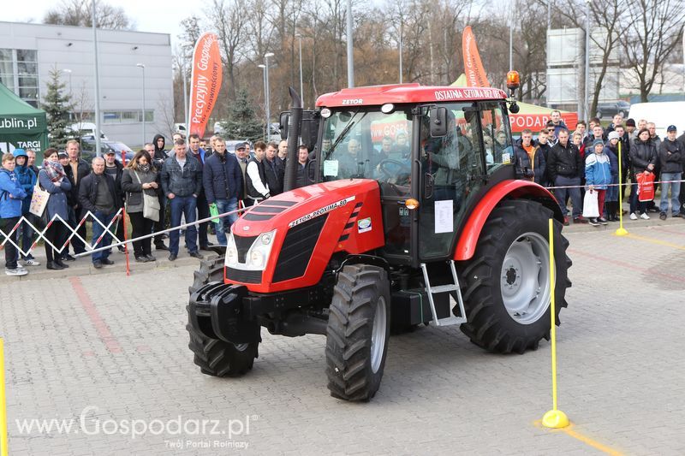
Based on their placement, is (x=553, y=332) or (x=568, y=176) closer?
(x=553, y=332)

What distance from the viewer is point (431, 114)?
6.73m

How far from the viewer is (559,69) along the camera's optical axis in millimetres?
35375

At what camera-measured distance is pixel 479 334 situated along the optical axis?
7.39 meters

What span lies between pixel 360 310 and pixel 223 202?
739 centimetres

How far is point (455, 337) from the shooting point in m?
8.40

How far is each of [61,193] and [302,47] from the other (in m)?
52.3

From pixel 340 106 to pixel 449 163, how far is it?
3.79ft

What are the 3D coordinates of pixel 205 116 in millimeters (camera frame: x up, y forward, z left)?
(2572, 18047, 3156)

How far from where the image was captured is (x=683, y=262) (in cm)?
1214

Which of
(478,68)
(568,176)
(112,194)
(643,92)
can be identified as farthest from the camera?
(643,92)

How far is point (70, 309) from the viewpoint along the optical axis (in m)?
10.2

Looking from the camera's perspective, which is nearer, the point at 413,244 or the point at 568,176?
the point at 413,244

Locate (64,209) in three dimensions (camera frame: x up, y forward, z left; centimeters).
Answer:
(30, 1240, 441)

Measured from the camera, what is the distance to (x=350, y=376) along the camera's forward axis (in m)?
6.17

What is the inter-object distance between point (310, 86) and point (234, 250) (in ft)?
186

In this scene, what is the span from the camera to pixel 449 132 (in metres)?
7.27

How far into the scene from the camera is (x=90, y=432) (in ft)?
19.4

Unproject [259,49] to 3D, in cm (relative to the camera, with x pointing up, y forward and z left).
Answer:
(1481, 6462, 691)

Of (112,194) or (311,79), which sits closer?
(112,194)

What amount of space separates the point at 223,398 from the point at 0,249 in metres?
7.92

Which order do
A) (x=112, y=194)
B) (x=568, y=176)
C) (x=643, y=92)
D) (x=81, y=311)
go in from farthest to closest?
(x=643, y=92), (x=568, y=176), (x=112, y=194), (x=81, y=311)

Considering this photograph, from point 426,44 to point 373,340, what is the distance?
55.5 meters
